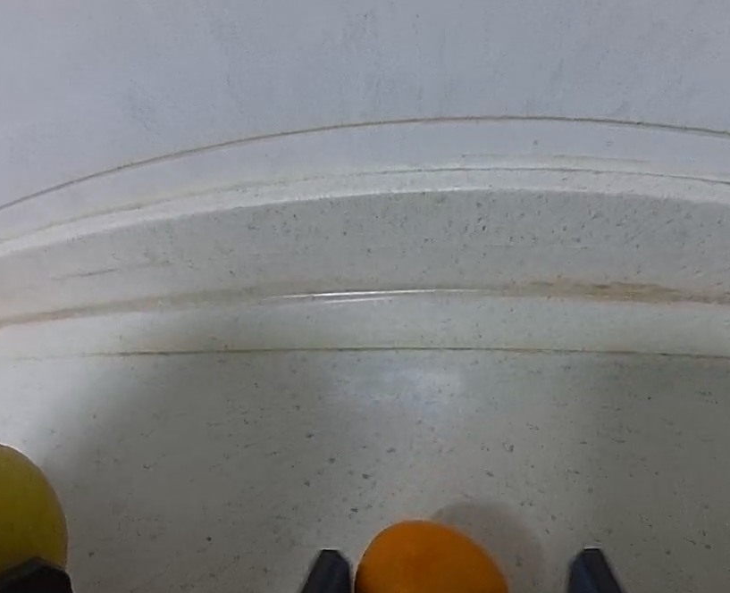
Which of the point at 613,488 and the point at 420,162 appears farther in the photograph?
the point at 420,162

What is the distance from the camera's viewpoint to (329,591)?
0.097 m

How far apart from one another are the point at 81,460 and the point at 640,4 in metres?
0.236

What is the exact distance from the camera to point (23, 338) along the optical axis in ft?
0.822

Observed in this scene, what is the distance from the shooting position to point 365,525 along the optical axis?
139mm

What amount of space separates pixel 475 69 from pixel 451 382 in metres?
0.100

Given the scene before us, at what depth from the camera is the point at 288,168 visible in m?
0.193

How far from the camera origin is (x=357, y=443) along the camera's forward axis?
0.526 ft

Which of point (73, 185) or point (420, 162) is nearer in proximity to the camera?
point (420, 162)

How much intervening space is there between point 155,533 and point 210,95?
0.475 feet

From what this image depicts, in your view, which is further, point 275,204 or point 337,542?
point 275,204

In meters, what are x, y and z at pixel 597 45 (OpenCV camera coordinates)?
(0.064, -0.079, 0.144)

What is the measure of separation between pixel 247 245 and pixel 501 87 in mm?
106

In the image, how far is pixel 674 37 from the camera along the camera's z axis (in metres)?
0.134

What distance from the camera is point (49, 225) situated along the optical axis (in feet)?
0.757

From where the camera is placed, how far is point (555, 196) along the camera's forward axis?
0.167 metres

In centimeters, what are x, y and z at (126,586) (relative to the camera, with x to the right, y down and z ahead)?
(-7.6, 8.1, 13.8)

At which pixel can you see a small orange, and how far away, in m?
(432, 591), 0.097 m
